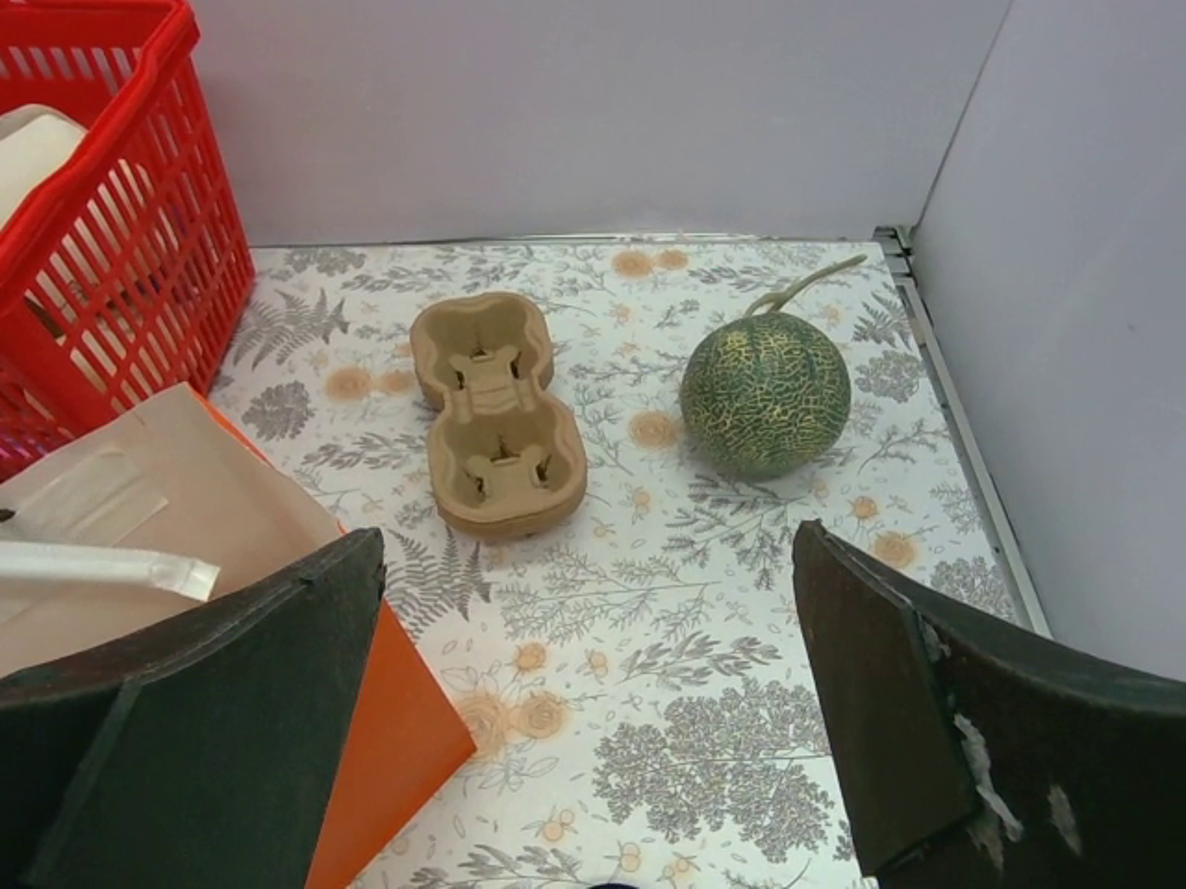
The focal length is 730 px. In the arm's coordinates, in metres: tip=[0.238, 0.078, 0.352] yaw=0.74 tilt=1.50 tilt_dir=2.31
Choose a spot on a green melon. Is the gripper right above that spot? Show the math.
Green melon: pixel (764, 389)
Spot straight below the gripper: (594, 823)
Offset right in the image ≈ 0.111 m
Offset up in the image ≈ 0.243 m
Image right, in the arm's axes = (cos(yaw), sin(yaw)) = (cos(0.74), sin(0.74)) = (0.738, 0.674)
Image up, in the arm's axes = (-sin(yaw), cos(yaw)) = (-0.674, 0.738)
Move = offset right · image right + offset up · image up = 0.111 · (0.738, 0.674) + 0.243 · (-0.674, 0.738) = (-0.082, 0.254) m
Goal = tip + move = (0.238, 0.078) + (-0.082, 0.254) = (0.156, 0.332) m
Length of the move = √((-0.082)² + 0.254²) = 0.267 m
Lined up (within 0.02 m)? 0.267 ≥ 0.02, so no
